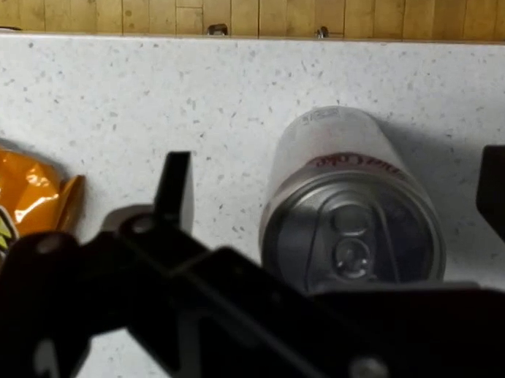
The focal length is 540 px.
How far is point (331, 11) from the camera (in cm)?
111.9
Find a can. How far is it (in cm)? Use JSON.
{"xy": [349, 223], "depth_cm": 15.6}
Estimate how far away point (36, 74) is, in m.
0.270
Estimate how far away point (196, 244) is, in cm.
10.8
